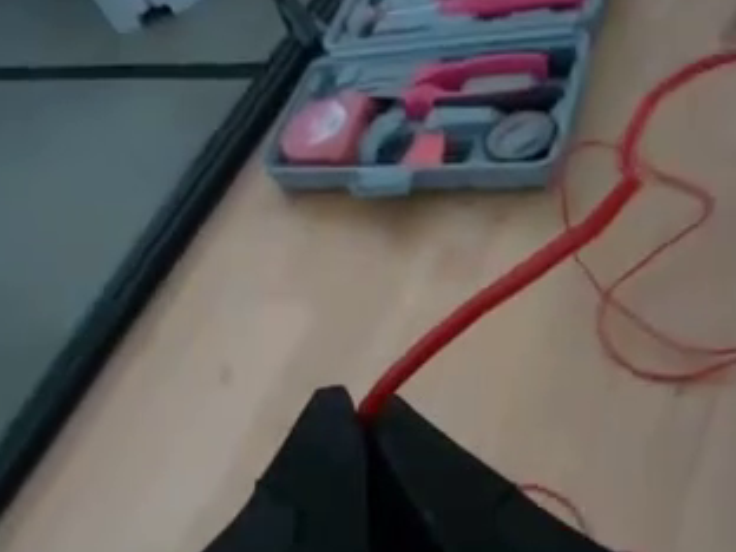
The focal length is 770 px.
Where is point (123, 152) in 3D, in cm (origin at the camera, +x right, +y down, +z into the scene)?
(-70.8, -35.7, 215.9)

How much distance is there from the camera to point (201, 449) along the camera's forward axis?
0.42 metres

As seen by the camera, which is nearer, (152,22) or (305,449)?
(305,449)

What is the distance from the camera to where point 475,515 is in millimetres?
70

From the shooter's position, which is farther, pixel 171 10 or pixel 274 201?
pixel 171 10

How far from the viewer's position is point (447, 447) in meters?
0.09

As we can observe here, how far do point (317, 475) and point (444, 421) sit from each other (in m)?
0.31

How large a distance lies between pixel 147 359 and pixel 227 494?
122 millimetres

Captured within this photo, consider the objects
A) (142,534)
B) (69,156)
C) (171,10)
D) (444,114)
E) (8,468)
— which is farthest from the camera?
(171,10)

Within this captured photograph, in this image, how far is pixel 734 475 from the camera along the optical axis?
325 millimetres

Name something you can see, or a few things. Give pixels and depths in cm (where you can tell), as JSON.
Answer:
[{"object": "case", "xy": [447, 67], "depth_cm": 52.2}, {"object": "cord", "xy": [529, 267]}]

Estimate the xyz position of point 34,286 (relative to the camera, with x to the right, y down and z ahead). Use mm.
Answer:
(-862, 27, 1895)

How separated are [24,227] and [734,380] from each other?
81.95 inches

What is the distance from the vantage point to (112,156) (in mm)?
2169

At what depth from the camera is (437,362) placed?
407mm

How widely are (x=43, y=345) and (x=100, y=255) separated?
0.896ft

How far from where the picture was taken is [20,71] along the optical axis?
9.030 feet

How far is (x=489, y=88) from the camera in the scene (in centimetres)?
50.6
